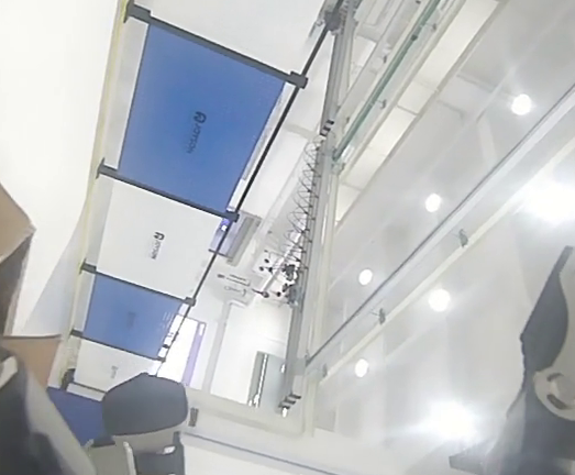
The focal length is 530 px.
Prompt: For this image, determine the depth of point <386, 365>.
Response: around 719 centimeters

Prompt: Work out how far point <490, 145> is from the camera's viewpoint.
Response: around 560 centimeters

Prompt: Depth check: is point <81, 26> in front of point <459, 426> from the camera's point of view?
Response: yep

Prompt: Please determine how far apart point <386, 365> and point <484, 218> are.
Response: around 258 centimeters

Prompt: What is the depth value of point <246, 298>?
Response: around 752 centimeters

